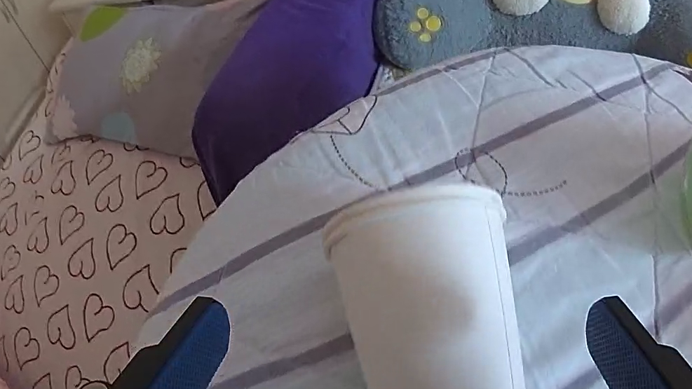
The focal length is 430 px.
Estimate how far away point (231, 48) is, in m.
0.727
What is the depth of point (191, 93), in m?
0.738
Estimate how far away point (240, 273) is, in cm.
20.5
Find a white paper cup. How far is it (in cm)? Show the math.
Location: (420, 260)
Edges: (353, 340), (515, 310)
Size in the image = √((515 - 353)² + (340 - 310)²) = 165 px
True size ≈ 5.9 cm
Distance = focal length × true size / size in the image = 430 × 5.9 / 165 = 15.4 cm
